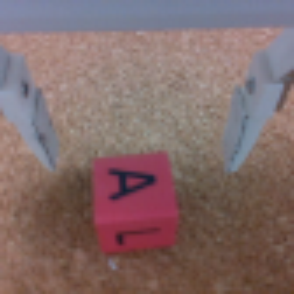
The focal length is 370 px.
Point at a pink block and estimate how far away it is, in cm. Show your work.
Pixel: (134, 208)
Edge pixels: (97, 206), (174, 198)
Size in the image = √((174 - 97)² + (206 - 198)²) = 77 px
Real size ≈ 3.1 cm
Depth = focal length × real size / size in the image = 370 × 3.1 / 77 = 14.9 cm
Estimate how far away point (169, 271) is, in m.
0.174
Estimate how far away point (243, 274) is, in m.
0.173
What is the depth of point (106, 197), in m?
0.152
